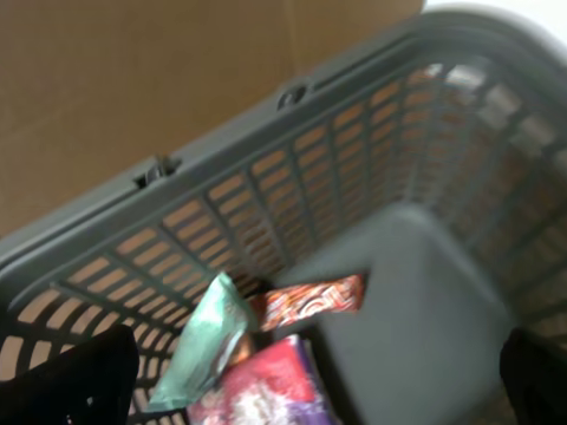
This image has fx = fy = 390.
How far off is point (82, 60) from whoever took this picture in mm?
317
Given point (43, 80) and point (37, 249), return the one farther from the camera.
point (43, 80)
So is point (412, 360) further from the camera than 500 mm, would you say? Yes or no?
No
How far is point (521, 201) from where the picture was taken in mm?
311
